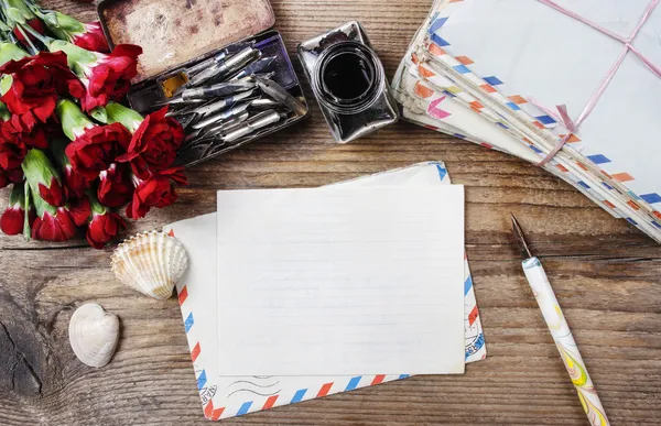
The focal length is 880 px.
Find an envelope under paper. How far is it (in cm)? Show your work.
Location: (279, 386)
Edge pixels: (191, 351), (466, 261)
Apparent span = √((466 − 191)² + (351 − 261)²) = 289 px
Real span ≈ 17.0 cm
Depth = focal length × real span ÷ apparent span = 880 × 17.0 ÷ 289 = 51.8 cm
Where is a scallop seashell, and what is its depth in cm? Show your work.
Location: (150, 263)
Edge pixels: (111, 260), (187, 266)
Apparent span = √((187 − 111)² + (266 − 260)²) = 76 px
Real span ≈ 4.4 cm
Depth = focal length × real span ÷ apparent span = 880 × 4.4 ÷ 76 = 50.9 cm
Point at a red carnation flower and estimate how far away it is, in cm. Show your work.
Location: (101, 72)
Edge pixels: (51, 50), (130, 79)
Apparent span = √((130 − 51)² + (79 − 50)²) = 84 px
Real span ≈ 4.3 cm
Depth = focal length × real span ÷ apparent span = 880 × 4.3 ÷ 84 = 45.0 cm
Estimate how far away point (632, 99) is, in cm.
43.3
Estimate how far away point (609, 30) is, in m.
0.429
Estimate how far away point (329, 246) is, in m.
0.512
